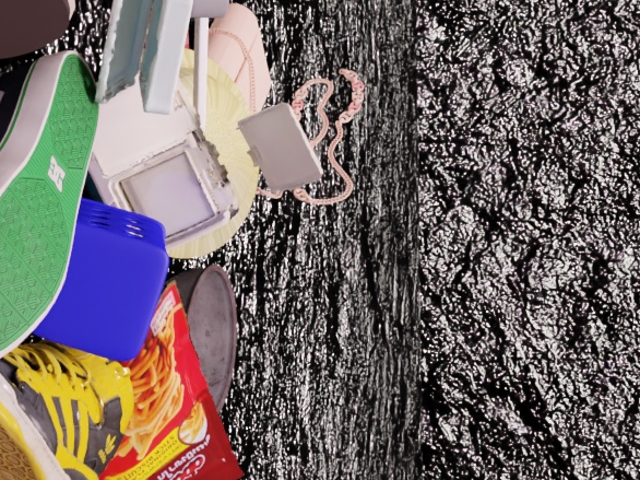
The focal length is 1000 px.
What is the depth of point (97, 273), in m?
0.654
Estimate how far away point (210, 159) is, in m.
0.710
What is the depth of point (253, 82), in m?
0.964
